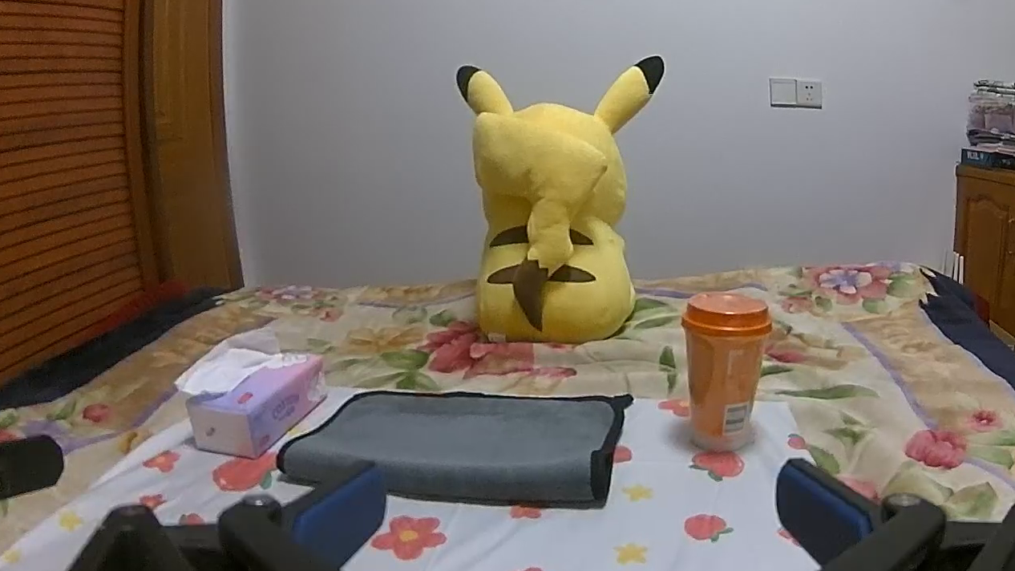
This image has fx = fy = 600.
Question: Sorting items by how far they are from the camera, farthest first, does the yellow plush toy come after the orange cup?
Answer: No.

Question: To move the view from the orange cup over to the yellow plush toy, should the frame pan left or right?
Answer: Left.

Question: If you kept only the pixel columns with index above width / 2, would the orange cup still be visible?
Answer: Yes.

Question: Which half of the picture (left or right) would you mask so that the tissue box @ (244,420) stays visible?
Answer: Right.

Question: If someone accidentally deleted half the image and the tissue box @ (244,420) vanished, which half went, left or right?
Answer: Left.

